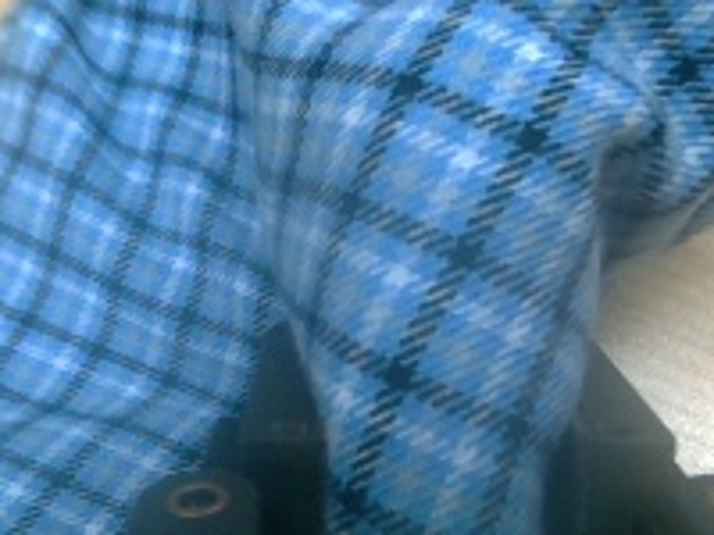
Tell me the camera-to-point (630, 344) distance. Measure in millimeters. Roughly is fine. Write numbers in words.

one hundred twenty-eight millimetres

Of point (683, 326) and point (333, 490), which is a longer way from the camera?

point (683, 326)

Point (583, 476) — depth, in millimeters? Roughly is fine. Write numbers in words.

seventy-two millimetres

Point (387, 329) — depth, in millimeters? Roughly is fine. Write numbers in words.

seventy-two millimetres

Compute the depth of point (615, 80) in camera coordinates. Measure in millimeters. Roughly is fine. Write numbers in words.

seventy millimetres

